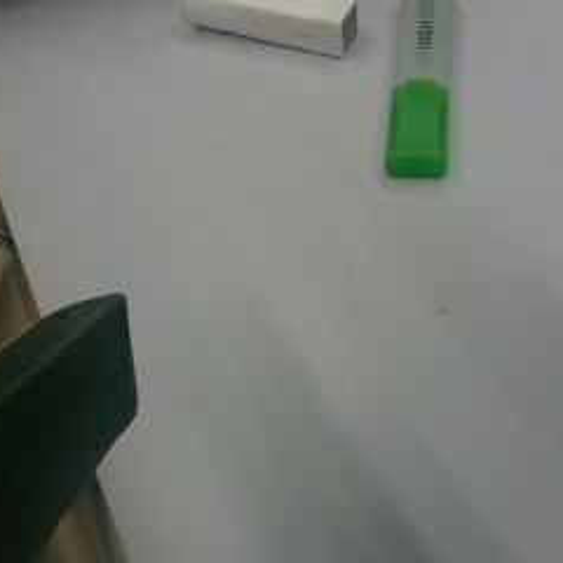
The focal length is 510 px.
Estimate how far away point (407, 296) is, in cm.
17.4
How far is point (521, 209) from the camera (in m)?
0.187
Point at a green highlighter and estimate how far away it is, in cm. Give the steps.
Pixel: (418, 109)
Edges: (394, 88), (445, 89)
Size in pixels = √((445 - 394)² + (89 - 88)²) = 51 px
True size ≈ 2.1 cm
Distance = focal length · true size / size in pixels = 510 · 2.1 / 51 = 21.0 cm
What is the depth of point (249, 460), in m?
0.152
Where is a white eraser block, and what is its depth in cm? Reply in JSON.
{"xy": [303, 24], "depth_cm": 23.4}
